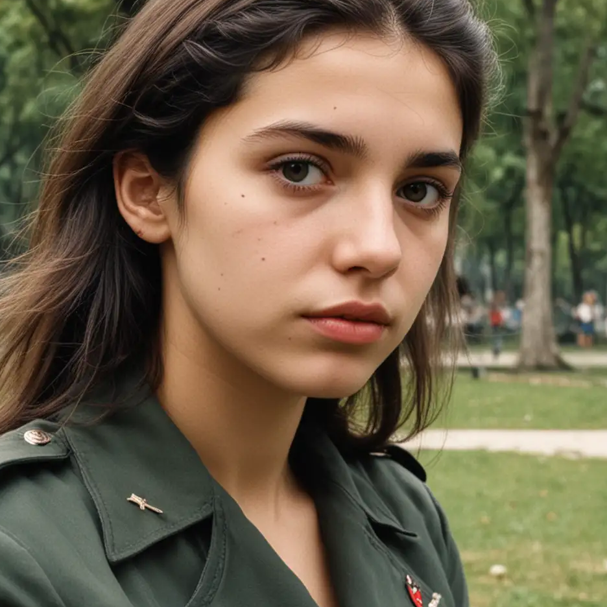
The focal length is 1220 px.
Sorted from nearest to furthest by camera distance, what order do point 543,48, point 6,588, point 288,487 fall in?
point 6,588, point 288,487, point 543,48

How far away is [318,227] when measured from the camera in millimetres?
1661

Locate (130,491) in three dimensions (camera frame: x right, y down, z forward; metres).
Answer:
(-0.24, 0.26, 1.67)

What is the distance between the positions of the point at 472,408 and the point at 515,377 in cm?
721

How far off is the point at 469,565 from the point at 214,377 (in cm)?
576

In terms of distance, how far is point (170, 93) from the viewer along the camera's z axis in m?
1.77

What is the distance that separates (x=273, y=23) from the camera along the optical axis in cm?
169

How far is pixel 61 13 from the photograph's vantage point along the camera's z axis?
25011mm

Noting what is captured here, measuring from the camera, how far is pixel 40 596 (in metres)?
1.41

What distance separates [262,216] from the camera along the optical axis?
166 cm

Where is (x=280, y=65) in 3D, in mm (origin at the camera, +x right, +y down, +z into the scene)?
(-32, -328, 1688)

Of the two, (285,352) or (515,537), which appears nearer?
(285,352)

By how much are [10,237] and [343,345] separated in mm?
1311

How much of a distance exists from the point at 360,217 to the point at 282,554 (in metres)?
0.58

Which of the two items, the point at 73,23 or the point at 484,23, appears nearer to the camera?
the point at 484,23

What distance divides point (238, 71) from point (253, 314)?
34 centimetres

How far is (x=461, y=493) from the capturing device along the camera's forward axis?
9.63 metres

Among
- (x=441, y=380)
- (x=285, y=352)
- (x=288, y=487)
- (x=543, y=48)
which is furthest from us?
(x=543, y=48)

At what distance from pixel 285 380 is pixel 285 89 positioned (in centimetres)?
40

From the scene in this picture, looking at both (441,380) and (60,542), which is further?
(441,380)

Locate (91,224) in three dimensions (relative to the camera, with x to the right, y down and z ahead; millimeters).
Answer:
(-336, -126, 1937)

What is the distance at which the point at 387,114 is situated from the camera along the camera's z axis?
5.55ft

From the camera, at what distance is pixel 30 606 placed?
4.57 feet
